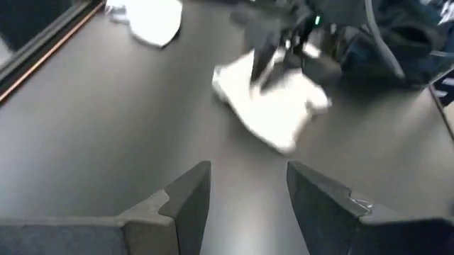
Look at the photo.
For the fingertips to be even with the white towel at pixel (x=273, y=99), the arm must advance 267 mm.
To reach the white towel at pixel (x=273, y=99), the hand has to go right.
